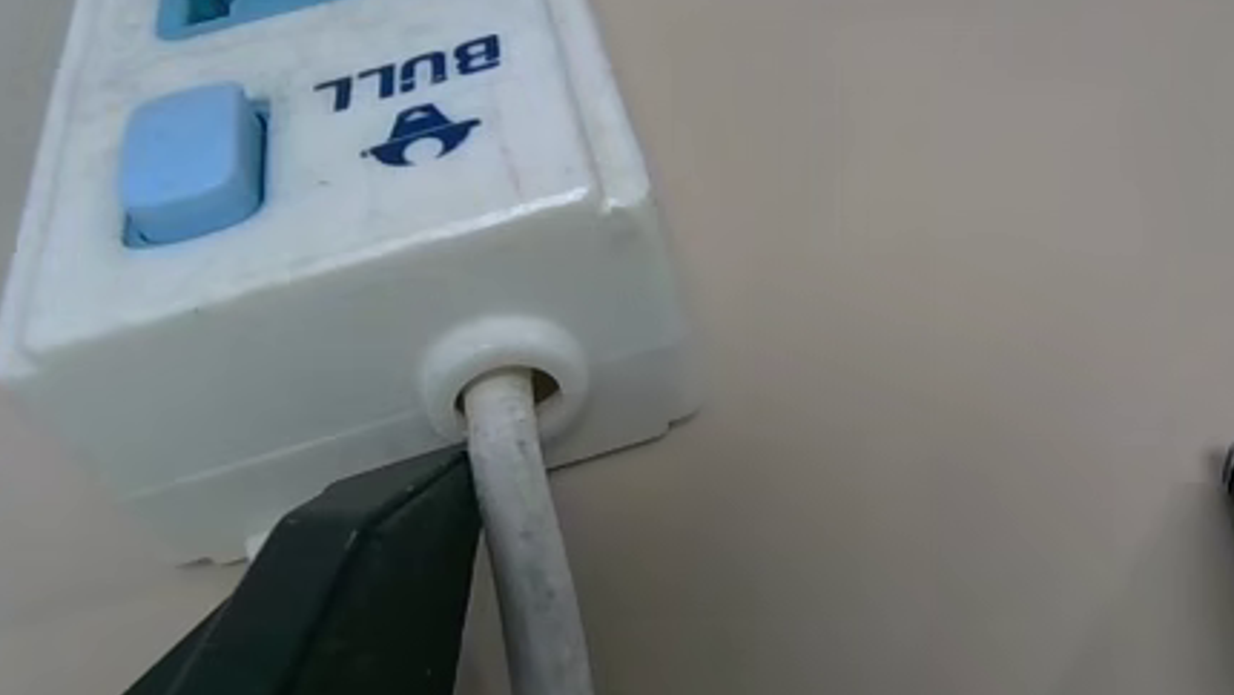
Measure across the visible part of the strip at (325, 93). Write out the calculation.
True size ≈ 5.4 cm
Edges: (30, 178), (593, 18)
Size in the image = √((593 − 30)² + (178 − 18)²) = 585 px
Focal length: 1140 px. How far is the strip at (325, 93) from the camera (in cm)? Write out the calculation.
Depth = focal length × true size / size in the image = 1140 × 5.4 / 585 = 10.5 cm
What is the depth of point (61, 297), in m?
0.092
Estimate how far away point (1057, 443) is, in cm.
11.5
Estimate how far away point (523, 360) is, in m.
0.103
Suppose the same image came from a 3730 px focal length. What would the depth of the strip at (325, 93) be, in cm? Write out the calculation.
Depth = focal length × true size / size in the image = 3730 × 5.4 / 585 = 34.4 cm
